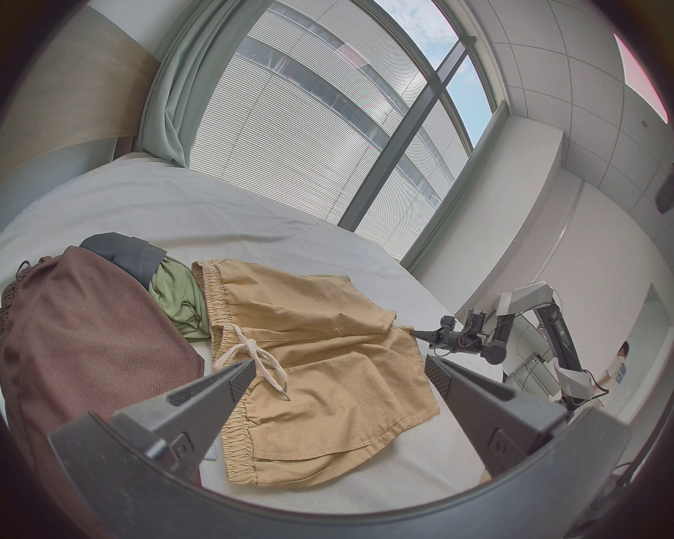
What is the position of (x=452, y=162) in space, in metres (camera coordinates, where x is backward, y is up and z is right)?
(-1.650, 1.207, 1.299)

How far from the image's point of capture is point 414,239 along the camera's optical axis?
2.059m

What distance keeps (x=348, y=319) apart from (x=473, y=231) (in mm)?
2126

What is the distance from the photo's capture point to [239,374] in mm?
72

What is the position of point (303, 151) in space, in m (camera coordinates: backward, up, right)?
(-1.064, 0.784, -0.223)

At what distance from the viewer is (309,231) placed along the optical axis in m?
0.889

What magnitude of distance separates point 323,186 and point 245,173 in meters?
0.564

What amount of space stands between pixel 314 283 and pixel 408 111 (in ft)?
5.675

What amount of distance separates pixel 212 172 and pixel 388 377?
127.3 centimetres

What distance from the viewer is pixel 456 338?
0.401 m

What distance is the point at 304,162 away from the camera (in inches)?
44.06

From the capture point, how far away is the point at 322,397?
0.235 m

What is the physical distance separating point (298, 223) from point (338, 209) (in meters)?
0.671

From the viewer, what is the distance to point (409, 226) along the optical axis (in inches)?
74.86

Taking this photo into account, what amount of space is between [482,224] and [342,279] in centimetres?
202.7

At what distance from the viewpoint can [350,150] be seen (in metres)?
1.211

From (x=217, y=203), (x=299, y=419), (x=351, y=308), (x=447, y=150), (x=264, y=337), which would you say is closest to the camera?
(x=299, y=419)

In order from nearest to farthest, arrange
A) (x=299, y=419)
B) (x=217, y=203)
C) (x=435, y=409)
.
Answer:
(x=299, y=419) < (x=435, y=409) < (x=217, y=203)

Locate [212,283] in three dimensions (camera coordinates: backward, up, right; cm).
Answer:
(-24.0, -1.9, -18.6)

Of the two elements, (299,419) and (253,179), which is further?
(253,179)

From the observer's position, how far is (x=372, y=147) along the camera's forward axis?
1274 mm

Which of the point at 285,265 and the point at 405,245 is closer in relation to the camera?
the point at 285,265
